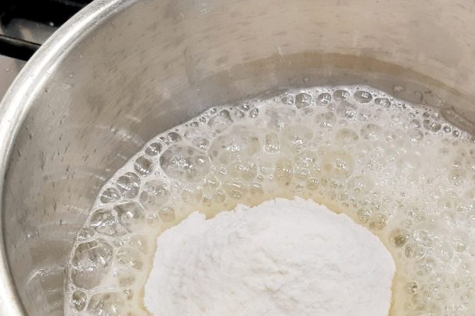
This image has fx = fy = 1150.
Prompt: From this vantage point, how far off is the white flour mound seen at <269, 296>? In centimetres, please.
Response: 30.7cm.

